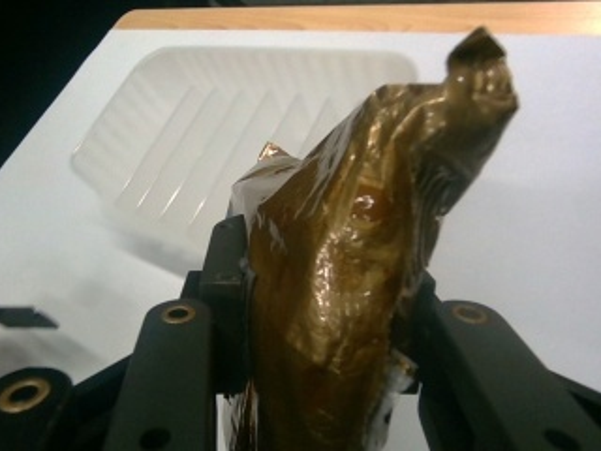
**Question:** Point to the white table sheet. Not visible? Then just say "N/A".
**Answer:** (598,188)

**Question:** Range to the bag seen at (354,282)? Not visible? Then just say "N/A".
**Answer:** About 6.5 cm.

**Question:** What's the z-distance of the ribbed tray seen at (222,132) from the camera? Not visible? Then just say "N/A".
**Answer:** 31.2 cm or so.

